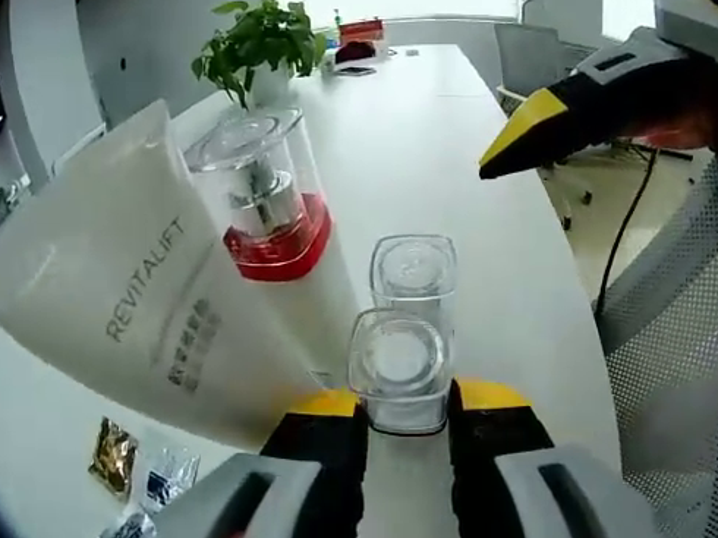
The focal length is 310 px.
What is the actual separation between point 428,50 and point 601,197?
52.54 inches

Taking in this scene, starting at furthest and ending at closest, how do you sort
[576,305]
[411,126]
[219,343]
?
[411,126] → [576,305] → [219,343]

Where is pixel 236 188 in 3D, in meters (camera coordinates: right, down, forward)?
(-0.038, -0.023, 0.087)

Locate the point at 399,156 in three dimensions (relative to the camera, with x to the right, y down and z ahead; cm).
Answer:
(5.4, -15.5, 40.6)

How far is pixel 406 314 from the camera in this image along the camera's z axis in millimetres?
87

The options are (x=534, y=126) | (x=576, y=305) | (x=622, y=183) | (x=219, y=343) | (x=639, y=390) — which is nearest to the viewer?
(x=219, y=343)

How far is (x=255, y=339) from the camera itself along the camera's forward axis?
0.301ft

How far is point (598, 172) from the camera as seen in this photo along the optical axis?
5.227 feet

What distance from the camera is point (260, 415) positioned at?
89 millimetres

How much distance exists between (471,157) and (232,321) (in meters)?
0.388

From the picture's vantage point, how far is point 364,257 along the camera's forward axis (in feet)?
0.922

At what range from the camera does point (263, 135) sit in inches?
3.47

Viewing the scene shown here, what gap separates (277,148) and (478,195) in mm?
281

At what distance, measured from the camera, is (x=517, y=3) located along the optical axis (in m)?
1.321

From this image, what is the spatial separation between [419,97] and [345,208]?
1.406 ft

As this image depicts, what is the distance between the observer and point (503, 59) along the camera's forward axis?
1100 mm

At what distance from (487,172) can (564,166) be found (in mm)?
2136

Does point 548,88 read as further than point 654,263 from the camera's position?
No

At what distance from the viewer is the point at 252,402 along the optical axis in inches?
3.34

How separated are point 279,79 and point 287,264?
0.847 m

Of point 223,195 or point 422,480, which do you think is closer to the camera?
point 223,195

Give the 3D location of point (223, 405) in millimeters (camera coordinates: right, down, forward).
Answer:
(-37, 37, 72)
